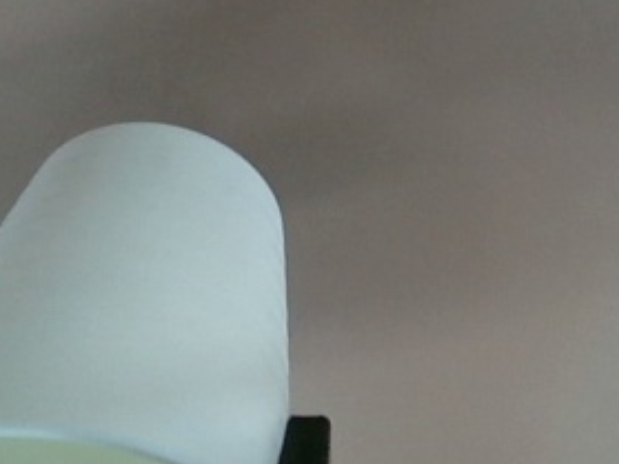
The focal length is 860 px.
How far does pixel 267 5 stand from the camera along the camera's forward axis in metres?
0.255

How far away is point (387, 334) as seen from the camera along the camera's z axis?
13.55 inches

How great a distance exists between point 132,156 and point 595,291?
208mm

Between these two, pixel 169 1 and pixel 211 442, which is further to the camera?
pixel 169 1

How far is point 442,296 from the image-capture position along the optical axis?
0.328 metres

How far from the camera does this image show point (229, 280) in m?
0.154

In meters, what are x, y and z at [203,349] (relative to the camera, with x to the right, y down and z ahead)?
(-0.017, 0.018, 0.137)

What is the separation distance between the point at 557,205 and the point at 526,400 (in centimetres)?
10.4

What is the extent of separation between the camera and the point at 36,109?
0.288 metres

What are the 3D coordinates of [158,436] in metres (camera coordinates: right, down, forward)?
(-0.021, 0.028, 0.122)

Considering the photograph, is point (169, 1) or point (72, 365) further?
point (169, 1)

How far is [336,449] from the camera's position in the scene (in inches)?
15.55

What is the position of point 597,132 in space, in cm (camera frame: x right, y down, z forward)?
(9.4, -3.3, 27.5)

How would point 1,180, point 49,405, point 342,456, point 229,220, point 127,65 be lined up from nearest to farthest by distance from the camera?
point 49,405 < point 229,220 < point 127,65 < point 1,180 < point 342,456

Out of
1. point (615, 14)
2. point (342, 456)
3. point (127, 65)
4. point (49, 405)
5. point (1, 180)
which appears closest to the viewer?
point (49, 405)

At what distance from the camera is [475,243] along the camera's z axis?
31.0 centimetres

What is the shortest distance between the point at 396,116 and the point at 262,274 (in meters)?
0.126

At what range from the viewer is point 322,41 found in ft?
0.859

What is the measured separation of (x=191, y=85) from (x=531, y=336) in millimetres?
165

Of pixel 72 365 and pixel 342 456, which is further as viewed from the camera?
pixel 342 456

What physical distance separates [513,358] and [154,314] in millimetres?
238

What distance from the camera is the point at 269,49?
26.6 cm

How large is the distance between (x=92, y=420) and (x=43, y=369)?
1.1 centimetres
